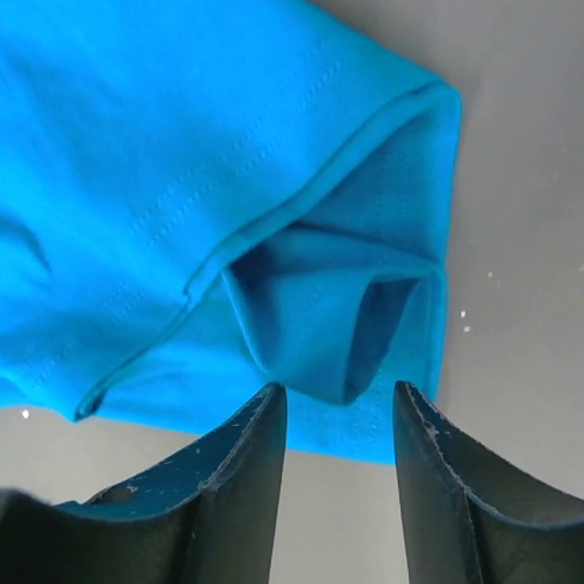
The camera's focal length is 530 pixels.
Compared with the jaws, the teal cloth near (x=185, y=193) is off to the left.
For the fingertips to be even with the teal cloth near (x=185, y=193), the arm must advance 1.6 inches.
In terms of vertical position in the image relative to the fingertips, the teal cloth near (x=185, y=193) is further up.
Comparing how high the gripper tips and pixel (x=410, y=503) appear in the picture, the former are higher.
